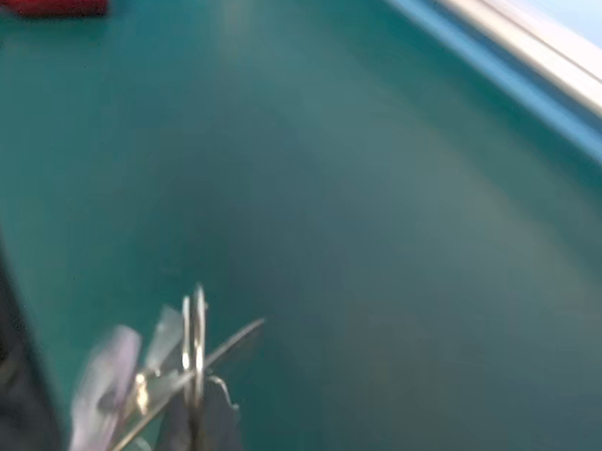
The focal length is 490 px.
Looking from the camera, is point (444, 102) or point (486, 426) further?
point (444, 102)

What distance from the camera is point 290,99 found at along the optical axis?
48.5 centimetres

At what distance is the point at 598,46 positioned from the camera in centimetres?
52.3

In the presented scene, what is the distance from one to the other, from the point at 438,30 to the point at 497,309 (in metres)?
0.336

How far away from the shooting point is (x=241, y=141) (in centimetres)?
43.8

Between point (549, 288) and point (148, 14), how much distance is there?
0.440 meters

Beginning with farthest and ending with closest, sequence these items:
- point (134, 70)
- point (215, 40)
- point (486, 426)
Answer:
point (215, 40), point (134, 70), point (486, 426)

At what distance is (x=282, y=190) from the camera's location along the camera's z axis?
0.420m

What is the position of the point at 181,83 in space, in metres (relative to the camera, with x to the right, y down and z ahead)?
(-0.117, -0.132, 0.458)

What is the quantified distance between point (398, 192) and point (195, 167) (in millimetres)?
175

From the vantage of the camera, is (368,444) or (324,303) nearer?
(368,444)

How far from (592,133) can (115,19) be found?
496 mm

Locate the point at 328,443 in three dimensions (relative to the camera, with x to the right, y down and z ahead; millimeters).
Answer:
(11, 116, 327)

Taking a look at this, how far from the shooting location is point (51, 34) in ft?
1.468

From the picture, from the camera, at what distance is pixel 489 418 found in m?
0.365

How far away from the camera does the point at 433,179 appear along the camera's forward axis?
0.471 metres

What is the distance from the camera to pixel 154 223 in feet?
1.210

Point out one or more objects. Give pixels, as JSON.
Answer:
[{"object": "keys", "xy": [105, 396]}]
